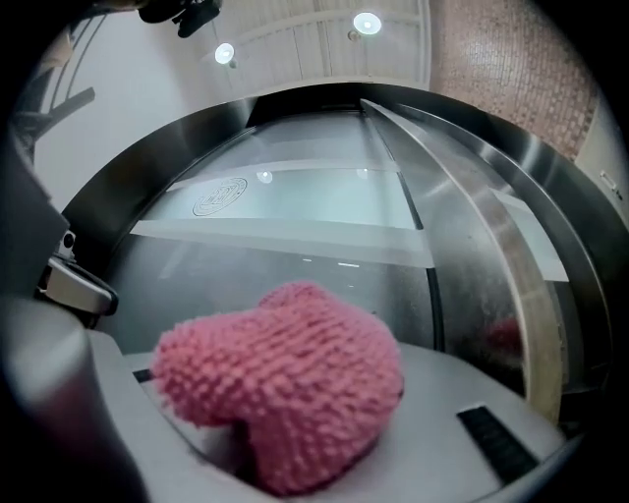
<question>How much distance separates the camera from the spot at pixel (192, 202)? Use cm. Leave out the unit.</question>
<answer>27.4</answer>
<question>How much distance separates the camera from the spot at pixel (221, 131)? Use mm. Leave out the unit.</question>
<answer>640</answer>
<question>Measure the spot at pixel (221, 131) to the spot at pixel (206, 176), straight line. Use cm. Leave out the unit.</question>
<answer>59.9</answer>
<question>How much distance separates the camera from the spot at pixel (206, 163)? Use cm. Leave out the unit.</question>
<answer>45.6</answer>
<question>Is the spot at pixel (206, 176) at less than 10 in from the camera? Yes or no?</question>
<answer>no</answer>
